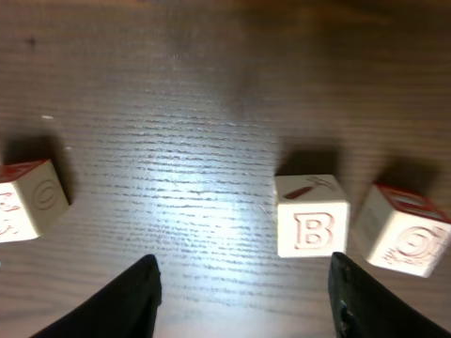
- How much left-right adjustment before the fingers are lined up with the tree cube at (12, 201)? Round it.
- left: 10 cm
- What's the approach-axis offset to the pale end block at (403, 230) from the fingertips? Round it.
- 4 cm
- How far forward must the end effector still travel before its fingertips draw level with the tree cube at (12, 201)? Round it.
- 4 cm
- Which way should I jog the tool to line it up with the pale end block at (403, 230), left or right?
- right
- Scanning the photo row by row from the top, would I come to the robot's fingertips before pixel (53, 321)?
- yes
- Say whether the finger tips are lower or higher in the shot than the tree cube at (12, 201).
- lower
